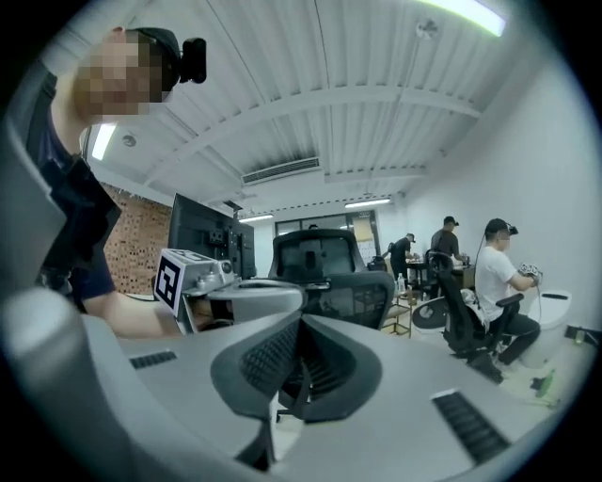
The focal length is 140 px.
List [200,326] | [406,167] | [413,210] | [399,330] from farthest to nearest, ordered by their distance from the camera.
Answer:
[413,210] > [406,167] > [399,330] > [200,326]

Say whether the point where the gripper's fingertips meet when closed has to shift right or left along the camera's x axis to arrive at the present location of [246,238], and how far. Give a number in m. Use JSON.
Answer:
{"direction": "left", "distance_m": 0.632}

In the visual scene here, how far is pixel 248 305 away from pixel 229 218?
152.7cm

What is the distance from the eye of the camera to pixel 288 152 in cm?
210.9

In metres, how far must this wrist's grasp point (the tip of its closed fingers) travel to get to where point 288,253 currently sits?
0.364

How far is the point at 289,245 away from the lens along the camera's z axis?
461 mm

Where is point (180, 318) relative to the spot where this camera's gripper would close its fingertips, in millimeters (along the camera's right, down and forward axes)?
(-126, 35, 11)

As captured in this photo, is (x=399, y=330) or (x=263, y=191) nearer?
(x=399, y=330)

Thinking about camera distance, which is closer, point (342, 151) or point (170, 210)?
point (342, 151)

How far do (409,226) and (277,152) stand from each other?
3.816m

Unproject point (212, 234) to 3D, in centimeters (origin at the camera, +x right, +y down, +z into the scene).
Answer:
(-76.7, -4.0, 112.8)

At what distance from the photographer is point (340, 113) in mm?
1409

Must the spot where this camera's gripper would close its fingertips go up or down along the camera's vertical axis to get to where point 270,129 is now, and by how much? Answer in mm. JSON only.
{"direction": "up", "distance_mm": 1553}

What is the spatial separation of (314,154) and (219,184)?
2.041 metres

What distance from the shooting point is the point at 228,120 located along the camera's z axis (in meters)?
1.340

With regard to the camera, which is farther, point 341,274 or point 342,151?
point 342,151

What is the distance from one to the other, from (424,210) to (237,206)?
3.785 m

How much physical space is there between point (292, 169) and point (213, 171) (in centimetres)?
151.7

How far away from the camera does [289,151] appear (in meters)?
2.089

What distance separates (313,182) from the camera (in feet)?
8.280

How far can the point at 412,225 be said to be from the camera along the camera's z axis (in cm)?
322.5

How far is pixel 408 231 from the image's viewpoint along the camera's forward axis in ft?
11.299

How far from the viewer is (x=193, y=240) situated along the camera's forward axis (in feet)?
3.298

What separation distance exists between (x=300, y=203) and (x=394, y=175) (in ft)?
8.607

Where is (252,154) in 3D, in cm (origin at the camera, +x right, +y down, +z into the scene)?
(-77.8, -140.0, 207.7)

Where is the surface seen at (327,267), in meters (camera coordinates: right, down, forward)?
(0.088, 0.088, 0.430)

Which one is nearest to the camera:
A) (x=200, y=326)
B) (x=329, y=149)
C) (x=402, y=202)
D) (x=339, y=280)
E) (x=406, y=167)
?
(x=200, y=326)
